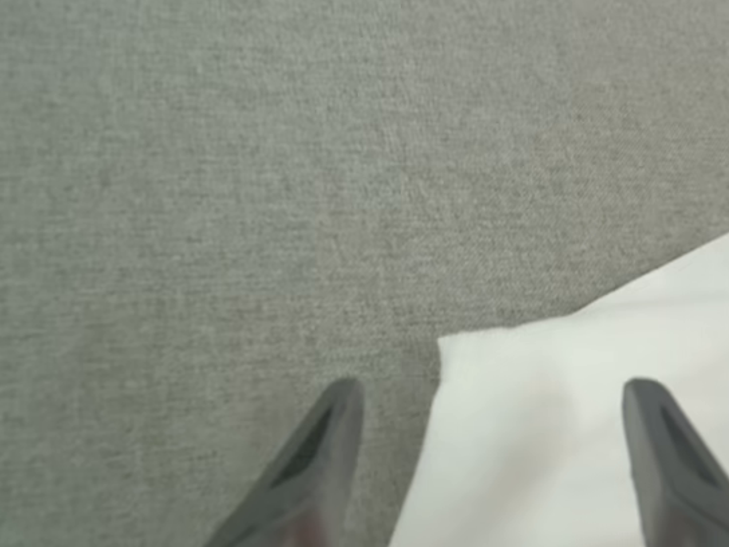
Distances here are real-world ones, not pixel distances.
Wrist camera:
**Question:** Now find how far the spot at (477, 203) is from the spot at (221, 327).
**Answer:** approx. 2.6 in

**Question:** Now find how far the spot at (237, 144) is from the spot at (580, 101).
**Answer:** approx. 3.6 in

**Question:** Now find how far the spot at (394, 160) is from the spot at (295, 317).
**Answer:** approx. 1.9 in

